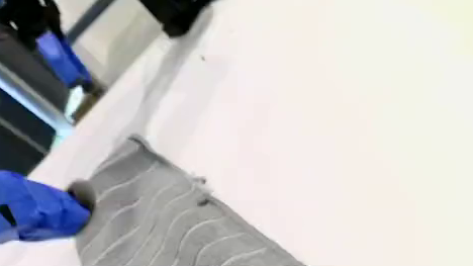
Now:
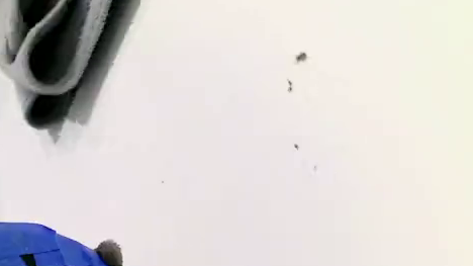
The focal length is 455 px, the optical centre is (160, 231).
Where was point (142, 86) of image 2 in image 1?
[260, 220]
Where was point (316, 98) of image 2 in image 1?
out of view
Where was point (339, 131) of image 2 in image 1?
out of view
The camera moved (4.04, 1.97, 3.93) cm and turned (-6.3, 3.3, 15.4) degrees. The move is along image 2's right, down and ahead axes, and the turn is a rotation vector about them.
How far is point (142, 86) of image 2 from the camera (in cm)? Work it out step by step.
Match in image 1: (260, 220)
Lens distortion: small
With the camera's turn undone = (260, 220) rotated by (6.3, -3.3, -15.4) degrees = (221, 148)
Parallax in x = 221 − 142 = 79 px
Pixels from centre = 221 − 160 = 61 px
Depth = (focal length × move right − pixels from centre × move ahead) / parallax = (455 × 4.04 − 61 × 3.93) / 79 = (1838.2 − 239.73) / 79 = 1598.47 / 79 = 20.2 cm
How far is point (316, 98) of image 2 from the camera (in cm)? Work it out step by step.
Match in image 1: out of view, so can't triangulate
Estimated depth ≈ 12.9 cm
